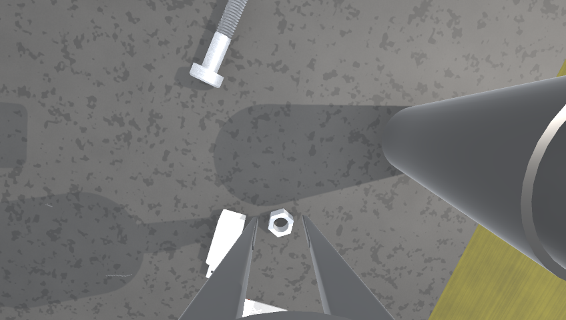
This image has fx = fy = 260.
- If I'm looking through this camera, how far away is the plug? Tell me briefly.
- The camera is 6.9 inches from the plug.
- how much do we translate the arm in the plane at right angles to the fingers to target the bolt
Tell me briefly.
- Correction is 1.4 inches left and 4.3 inches up.
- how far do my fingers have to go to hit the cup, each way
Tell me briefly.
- Head 2.5 inches right, 2.3 inches up and 3.6 inches back.
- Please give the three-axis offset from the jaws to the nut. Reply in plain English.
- 0.0 inches right, 0.4 inches down and 0.1 inches forward in the gripper frame.
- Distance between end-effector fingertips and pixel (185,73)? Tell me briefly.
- Roughly 4.5 inches.
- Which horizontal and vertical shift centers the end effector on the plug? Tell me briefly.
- Move 1.5 inches left and 0.5 inches down.
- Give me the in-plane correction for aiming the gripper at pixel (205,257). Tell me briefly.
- Approximately 2.2 inches left and 1.3 inches down.
